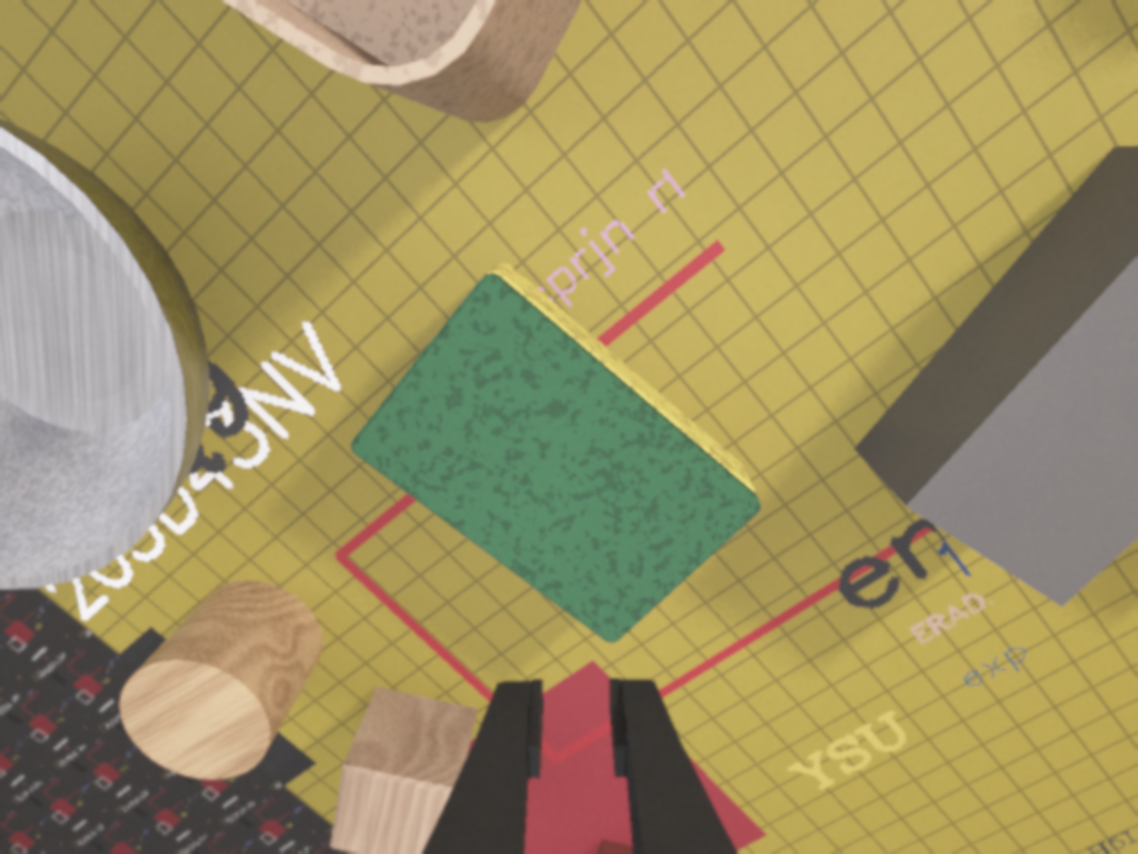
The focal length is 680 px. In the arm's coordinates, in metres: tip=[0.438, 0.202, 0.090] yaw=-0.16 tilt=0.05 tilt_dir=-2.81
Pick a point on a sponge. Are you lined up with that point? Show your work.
Sponge: at (557, 458)
Where the gripper would land: (584, 523)
Error right in the image ≈ -0.006 m
Error up in the image ≈ 0.017 m
Image right, in the arm's axes = (cos(yaw), sin(yaw)) = (cos(-0.16), sin(-0.16)) = (0.987, -0.159)
Image up, in the arm's axes = (-sin(yaw), cos(yaw)) = (0.159, 0.987)
Move = error right · image right + error up · image up = -0.006 · (0.987, -0.159) + 0.017 · (0.159, 0.987) = (-0.003, 0.018) m
Target = tip + move = (0.438, 0.202) + (-0.003, 0.018) = (0.435, 0.220) m
Length of the move = √((-0.003)² + 0.018²) = 0.018 m
Lined up (within 0.02 m)? 0.018 < 0.02, so yes
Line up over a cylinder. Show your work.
Cylinder: at (223, 680)
Where the gripper would land: (584, 523)
Error right in the image ≈ -0.092 m
Error up in the image ≈ -0.039 m
Image right, in the arm's axes = (cos(yaw), sin(yaw)) = (cos(-0.16), sin(-0.16)) = (0.987, -0.159)
Image up, in the arm's axes = (-sin(yaw), cos(yaw)) = (0.159, 0.987)
Move = error right · image right + error up · image up = -0.092 · (0.987, -0.159) + (-0.039) · (0.159, 0.987) = (-0.097, -0.024) m
Target = tip + move = (0.438, 0.202) + (-0.097, -0.024) = (0.341, 0.178) m
Length of the move = √((-0.097)² + (-0.024)²) = 0.100 m
Lined up already (within 0.02 m)? 0.100 ≥ 0.02, so no
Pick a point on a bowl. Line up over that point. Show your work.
Bowl: at (88, 369)
Where the gripper would land: (584, 523)
Error right in the image ≈ -0.131 m
Error up in the image ≈ 0.034 m
Image right, in the arm's axes = (cos(yaw), sin(yaw)) = (cos(-0.16), sin(-0.16)) = (0.987, -0.159)
Image up, in the arm's axes = (-sin(yaw), cos(yaw)) = (0.159, 0.987)
Move = error right · image right + error up · image up = -0.131 · (0.987, -0.159) + 0.034 · (0.159, 0.987) = (-0.124, 0.054) m
Target = tip + move = (0.438, 0.202) + (-0.124, 0.054) = (0.314, 0.256) m
Length of the move = √((-0.124)² + 0.054²) = 0.135 m
Lined up already (within 0.02 m)? 0.135 ≥ 0.02, so no
